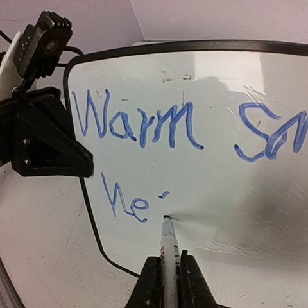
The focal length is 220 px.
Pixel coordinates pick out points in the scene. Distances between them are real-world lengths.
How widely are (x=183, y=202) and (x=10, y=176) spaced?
0.479 m

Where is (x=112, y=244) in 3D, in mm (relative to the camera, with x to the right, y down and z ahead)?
(-43, 90, 207)

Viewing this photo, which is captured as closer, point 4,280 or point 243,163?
point 243,163

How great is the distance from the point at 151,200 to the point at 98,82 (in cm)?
8.9

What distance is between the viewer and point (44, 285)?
25.3cm

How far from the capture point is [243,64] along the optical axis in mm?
91

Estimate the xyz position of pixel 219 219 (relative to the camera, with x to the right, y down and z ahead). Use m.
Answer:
(0.041, 0.041, 0.130)

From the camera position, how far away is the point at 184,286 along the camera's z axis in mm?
70

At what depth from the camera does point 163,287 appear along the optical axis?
75mm

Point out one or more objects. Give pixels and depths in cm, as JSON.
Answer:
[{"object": "white marker", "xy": [169, 247], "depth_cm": 10.2}, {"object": "whiteboard", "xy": [257, 212], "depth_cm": 11.4}]

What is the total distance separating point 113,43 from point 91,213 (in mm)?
661

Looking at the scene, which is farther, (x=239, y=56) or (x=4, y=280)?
(x=4, y=280)

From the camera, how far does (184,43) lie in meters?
0.102

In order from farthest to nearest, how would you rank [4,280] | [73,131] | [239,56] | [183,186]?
[4,280] > [73,131] > [183,186] > [239,56]

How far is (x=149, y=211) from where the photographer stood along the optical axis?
160mm

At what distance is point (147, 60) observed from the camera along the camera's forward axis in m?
0.116

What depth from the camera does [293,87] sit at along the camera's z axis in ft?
0.270

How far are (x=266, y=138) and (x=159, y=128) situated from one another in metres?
0.060
